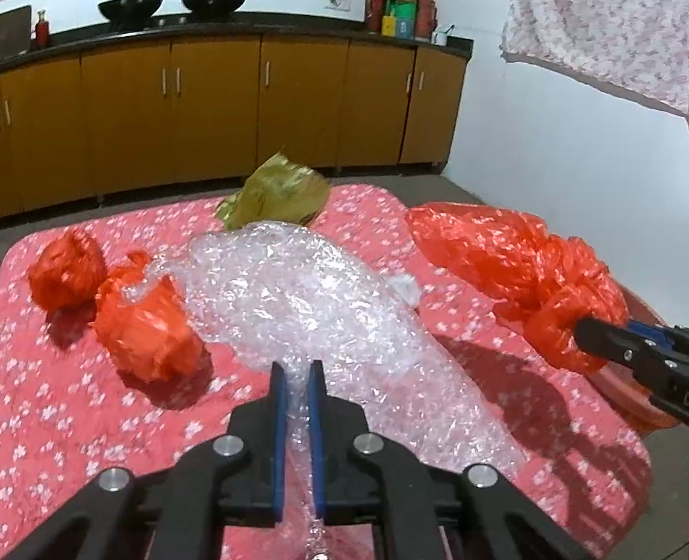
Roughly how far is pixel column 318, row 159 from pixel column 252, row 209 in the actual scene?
About 156.8 cm, straight-line.
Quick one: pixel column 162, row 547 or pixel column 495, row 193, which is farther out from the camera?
It's pixel column 495, row 193.
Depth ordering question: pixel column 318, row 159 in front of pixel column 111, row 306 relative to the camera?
No.
